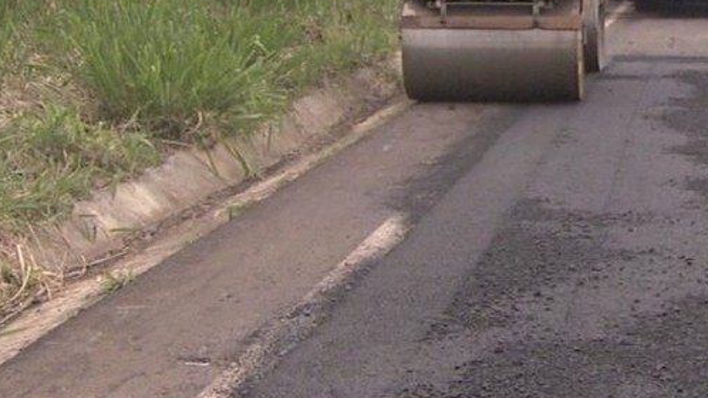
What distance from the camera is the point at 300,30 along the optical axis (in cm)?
1123

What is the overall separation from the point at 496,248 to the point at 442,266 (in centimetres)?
40

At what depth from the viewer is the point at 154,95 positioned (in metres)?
7.83

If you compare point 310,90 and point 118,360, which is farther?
point 310,90

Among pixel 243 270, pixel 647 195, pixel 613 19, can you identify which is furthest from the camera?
pixel 613 19

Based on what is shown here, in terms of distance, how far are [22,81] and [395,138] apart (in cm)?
251

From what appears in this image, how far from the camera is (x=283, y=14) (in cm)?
1158

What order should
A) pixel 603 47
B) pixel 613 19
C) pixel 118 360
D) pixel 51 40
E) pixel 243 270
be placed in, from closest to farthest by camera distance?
pixel 118 360 → pixel 243 270 → pixel 51 40 → pixel 603 47 → pixel 613 19

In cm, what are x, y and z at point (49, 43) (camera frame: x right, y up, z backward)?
(-191, 99, -859)

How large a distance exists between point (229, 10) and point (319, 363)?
21.9ft

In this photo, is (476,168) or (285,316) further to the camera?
(476,168)

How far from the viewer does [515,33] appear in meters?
10.0

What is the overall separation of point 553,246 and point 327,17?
6.40m

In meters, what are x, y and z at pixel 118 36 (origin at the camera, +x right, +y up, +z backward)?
(-1.46, 1.03, -8.44)

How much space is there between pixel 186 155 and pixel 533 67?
3369 mm

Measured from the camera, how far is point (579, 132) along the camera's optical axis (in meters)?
9.13

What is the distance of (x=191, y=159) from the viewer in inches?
306

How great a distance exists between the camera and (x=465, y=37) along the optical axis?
33.2 ft

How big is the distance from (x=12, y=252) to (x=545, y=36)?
202 inches

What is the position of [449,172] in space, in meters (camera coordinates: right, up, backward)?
(0.59, 0.16, -7.96)

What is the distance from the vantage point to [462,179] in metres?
7.75

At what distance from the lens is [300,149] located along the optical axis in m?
9.03

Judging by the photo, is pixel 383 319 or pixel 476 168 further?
pixel 476 168
